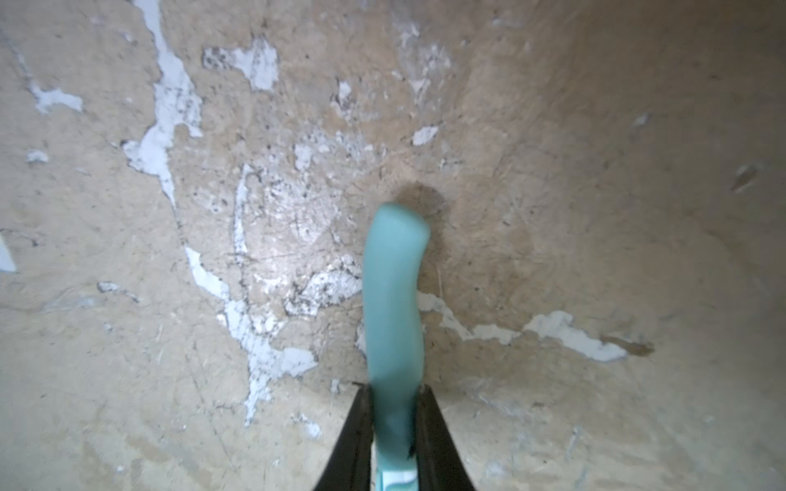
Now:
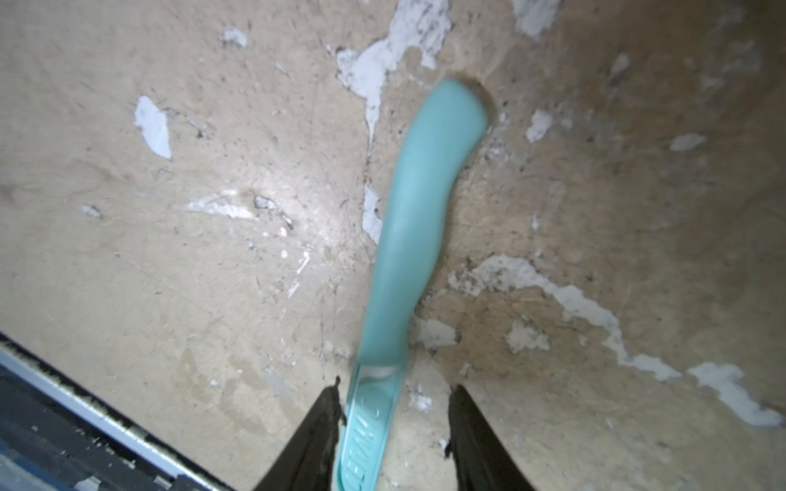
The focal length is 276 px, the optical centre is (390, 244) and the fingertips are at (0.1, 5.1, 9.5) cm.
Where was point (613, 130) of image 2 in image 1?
[362, 142]
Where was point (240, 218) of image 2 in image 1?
[91, 305]
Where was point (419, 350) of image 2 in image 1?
[289, 380]
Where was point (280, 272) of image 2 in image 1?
[142, 344]
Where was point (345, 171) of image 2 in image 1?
[164, 239]
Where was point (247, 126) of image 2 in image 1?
[71, 225]
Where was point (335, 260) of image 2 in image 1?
[184, 319]
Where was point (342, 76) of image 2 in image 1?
[133, 163]
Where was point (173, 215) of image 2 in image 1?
[35, 320]
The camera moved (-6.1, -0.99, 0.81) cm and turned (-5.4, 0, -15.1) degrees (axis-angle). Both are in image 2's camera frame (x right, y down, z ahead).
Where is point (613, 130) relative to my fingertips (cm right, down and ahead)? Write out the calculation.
In image 1: (362, 142)
Lens distortion: small
Corrected for the turn = (362, 142) rotated by (5.4, 0, 15.1) degrees = (393, 108)
Disparity in x = 393 - 613 = -220 px
Pixels from centre = 393 - 390 = 3 px
Depth = (focal length · move right - pixels from centre · move ahead) / disparity = (276 · (-6.1) - 3 · 0.81) / (-220) = (-1683.6 - 2.43) / (-220) = -1686.03 / (-220) = 7.7 cm
Right of the camera ≈ 6.2 cm
Down from the camera ≈ -3.0 cm
From the fingertips = (right, down, depth) - fingertips = (6.2, -3.0, 7.7) - (0.1, 5.1, 9.5) = (6.1, -8.1, -1.8) cm
Would closing now pinch that exact spot? no
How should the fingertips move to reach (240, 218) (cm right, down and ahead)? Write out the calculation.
In image 1: (91, 305)
Lens distortion: small
Corrected for the turn = (91, 305) rotated by (5.4, 0, 15.1) degrees = (90, 199)
Disparity in x = 90 - 240 = -150 px
Pixels from centre = 90 - 390 = -300 px
Depth = (focal length · move right - pixels from centre · move ahead) / disparity = (276 · (-6.1) - (-300) · 0.81) / (-150) = (-1683.6 - (-243)) / (-150) = -1440.6 / (-150) = 9.6 cm
Right of the camera = (x - centre x) · depth / focal length = (240 - 390) · 9.6 / 276 = -5.2 cm
Down from the camera = (y - centre y) · depth / focal length = (218 - 244) · 9.6 / 276 = -0.9 cm
From the fingertips = (right, down, depth) - fingertips = (-5.2, -0.9, 9.6) - (0.1, 5.1, 9.5) = (-5.3, -6.0, 0.1) cm
Would closing now pinch that exact spot? no
